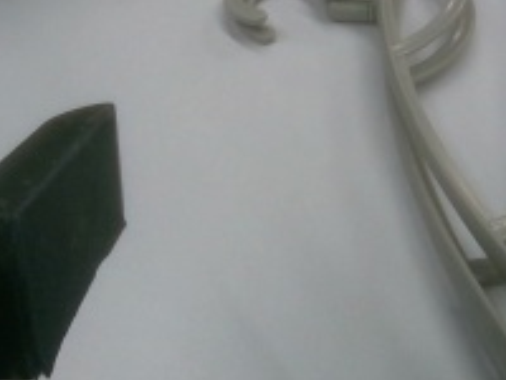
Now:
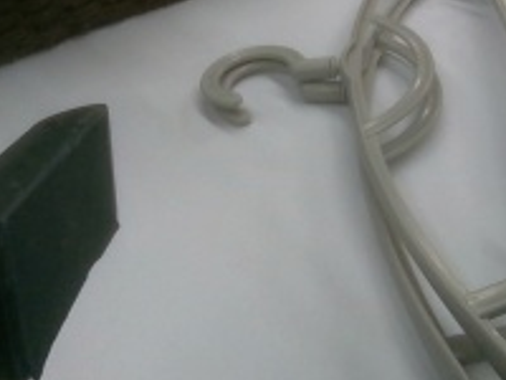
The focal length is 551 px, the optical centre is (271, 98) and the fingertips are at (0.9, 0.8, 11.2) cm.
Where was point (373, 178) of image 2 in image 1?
[401, 101]
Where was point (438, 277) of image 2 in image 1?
[464, 203]
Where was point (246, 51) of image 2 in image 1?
out of view
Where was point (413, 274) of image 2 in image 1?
[437, 198]
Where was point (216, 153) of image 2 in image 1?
[240, 72]
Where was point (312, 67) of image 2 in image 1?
out of view
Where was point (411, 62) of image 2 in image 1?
out of view
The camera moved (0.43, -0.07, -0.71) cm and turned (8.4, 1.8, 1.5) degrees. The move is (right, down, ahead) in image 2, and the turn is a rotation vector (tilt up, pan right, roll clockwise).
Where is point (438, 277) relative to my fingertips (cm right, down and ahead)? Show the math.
Same point in image 1: (464, 203)
Lens distortion: small
With the camera's turn undone = (464, 203) rotated by (-8.4, -1.8, -1.5) degrees = (456, 283)
Parallax in x = 456 − 438 = 18 px
Pixels from centre = 456 − 271 = 185 px
Depth = (focal length × move right − pixels from centre × move ahead) / parallax = (551 × 0.43 − 185 × (-0.71)) / 18 = (236.93 − (-131.35)) / 18 = 368.28 / 18 = 20.5 cm
Right of the camera = (x − centre x) × depth / focal length = (438 − 271) × 20.5 / 551 = 6.2 cm
Down from the camera = (y − centre y) × depth / focal length = (277 − 98) × 20.5 / 551 = 6.7 cm
From the fingertips = (right, down, depth) − fingertips = (6.2, 6.7, 20.5) − (0.9, 0.8, 11.2) = (5.3, 5.9, 9.3) cm
Would closing now pinch that exact spot? no
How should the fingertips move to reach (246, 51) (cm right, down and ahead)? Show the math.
Same point in image 1: out of view, so can't triangulate
Estimated depth ≈ 35.2 cm
Right of the camera = (x − centre x) × depth / focal length = (246 − 271) × 35.2 / 551 = -1.6 cm
Down from the camera = (y − centre y) × depth / focal length = (51 − 98) × 35.2 / 551 = -3.0 cm
From the fingertips = (right, down, depth) − fingertips = (-1.6, -3.0, 35.2) − (0.9, 0.8, 11.2) = (-2.5, -3.8, 24.0) cm
Would closing now pinch that exact spot? no
